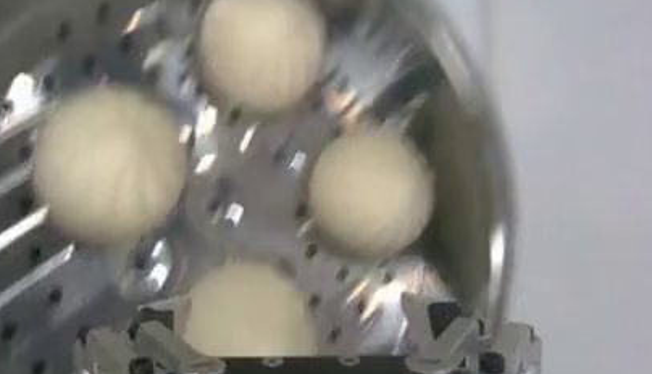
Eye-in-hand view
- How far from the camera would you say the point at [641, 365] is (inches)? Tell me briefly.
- The camera is 16.7 inches from the point at [641, 365].
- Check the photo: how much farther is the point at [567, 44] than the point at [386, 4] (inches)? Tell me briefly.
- 9.2 inches farther.
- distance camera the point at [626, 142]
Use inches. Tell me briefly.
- Roughly 18.5 inches.
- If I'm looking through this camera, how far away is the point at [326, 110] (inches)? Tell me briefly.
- I'd estimate 13.4 inches.
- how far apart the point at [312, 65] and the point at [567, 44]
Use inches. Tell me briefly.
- Roughly 13.5 inches in a straight line.
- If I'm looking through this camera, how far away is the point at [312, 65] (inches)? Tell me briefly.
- Roughly 12.3 inches from the viewpoint.
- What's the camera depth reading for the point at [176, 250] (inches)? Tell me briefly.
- Depth: 11.1 inches.
